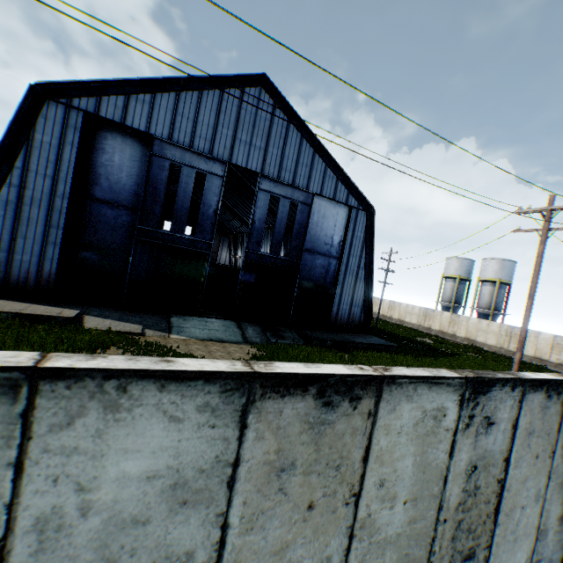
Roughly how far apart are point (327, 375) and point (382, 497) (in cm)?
146

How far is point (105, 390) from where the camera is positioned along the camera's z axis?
1.57 metres

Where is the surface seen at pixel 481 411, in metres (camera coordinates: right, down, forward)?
(2.27, 1.47, 3.19)

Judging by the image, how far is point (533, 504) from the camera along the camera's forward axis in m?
3.99

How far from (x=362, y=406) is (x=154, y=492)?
1.64 metres

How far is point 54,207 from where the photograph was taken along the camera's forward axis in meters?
15.3

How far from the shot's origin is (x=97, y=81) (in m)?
15.2

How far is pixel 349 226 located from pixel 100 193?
17.9 meters

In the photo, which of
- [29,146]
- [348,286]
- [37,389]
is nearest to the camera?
[37,389]

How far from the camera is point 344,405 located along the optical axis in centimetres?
232

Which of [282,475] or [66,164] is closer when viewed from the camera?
[282,475]

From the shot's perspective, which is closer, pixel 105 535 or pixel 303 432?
pixel 105 535

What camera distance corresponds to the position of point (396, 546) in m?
2.79

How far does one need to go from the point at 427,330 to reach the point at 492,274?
1195cm

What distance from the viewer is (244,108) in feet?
62.6

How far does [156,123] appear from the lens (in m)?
17.0

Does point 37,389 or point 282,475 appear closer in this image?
point 37,389

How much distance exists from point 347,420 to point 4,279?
64.2ft

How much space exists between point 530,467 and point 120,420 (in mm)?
5144

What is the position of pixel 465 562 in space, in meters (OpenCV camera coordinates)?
(2.21, 3.37, 3.38)

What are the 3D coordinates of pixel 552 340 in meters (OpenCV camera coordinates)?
(28.08, 6.14, 29.12)

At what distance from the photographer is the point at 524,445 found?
371 centimetres

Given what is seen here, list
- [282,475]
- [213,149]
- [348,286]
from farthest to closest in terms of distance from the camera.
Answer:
[348,286] > [213,149] > [282,475]
